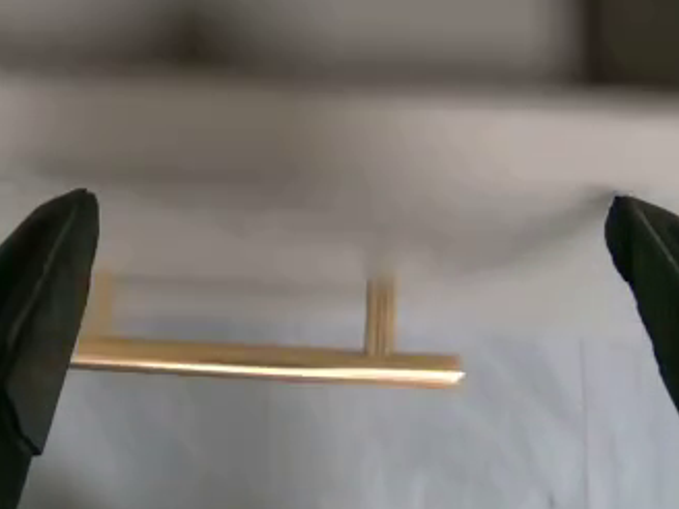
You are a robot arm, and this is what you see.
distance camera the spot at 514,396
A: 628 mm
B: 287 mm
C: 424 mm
A
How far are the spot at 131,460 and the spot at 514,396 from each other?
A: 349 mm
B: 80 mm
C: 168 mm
A
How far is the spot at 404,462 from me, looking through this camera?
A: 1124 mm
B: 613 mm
B
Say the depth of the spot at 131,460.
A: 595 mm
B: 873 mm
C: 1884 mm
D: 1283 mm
A
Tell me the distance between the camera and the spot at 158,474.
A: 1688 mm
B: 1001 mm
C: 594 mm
C
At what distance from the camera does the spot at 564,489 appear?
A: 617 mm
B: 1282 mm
A
